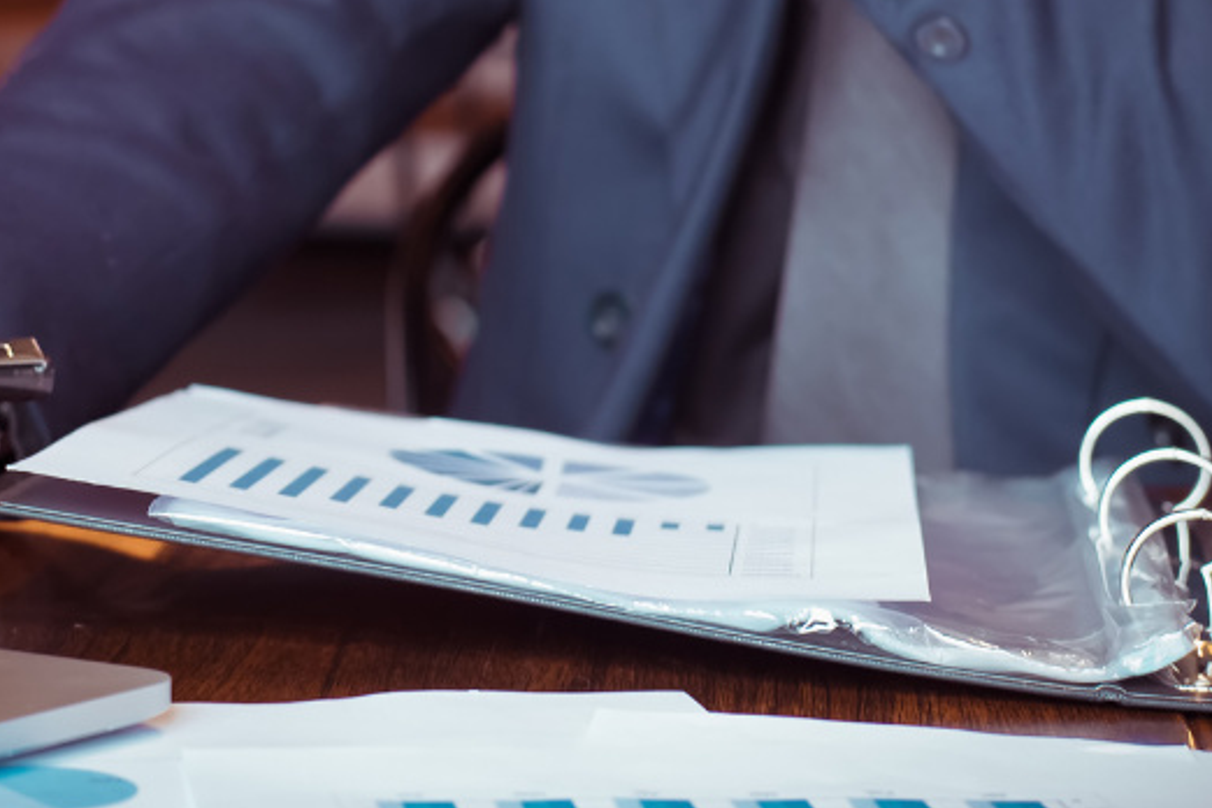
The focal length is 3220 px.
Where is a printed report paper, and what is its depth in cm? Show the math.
Pixel: (525, 505)
Edges: (24, 463), (922, 553)
Span in the image = sqrt((922 - 24)^2 + (553 - 463)^2) = 902 px
True span: about 21.3 cm
Depth = focal length * true span / span in the image = 3220 * 21.3 / 902 = 76.0 cm
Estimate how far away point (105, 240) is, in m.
0.957
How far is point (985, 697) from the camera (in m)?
0.697
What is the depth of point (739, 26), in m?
1.071
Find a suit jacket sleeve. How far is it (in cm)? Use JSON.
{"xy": [242, 24], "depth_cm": 106.4}
